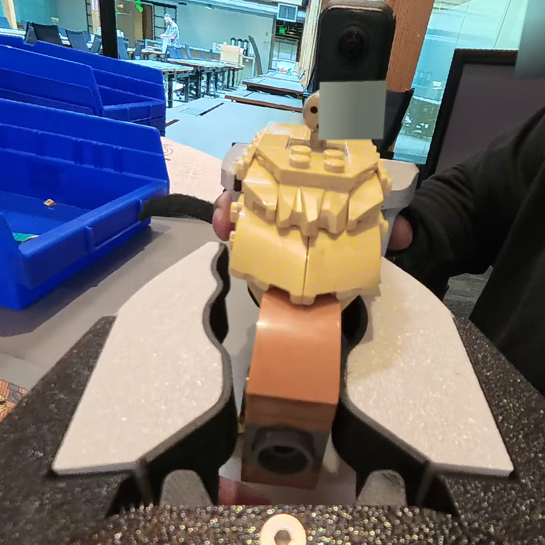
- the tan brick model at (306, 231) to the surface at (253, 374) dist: 0.03 m.
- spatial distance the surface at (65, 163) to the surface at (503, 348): 0.47 m.
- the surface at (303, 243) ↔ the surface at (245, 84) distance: 5.06 m.
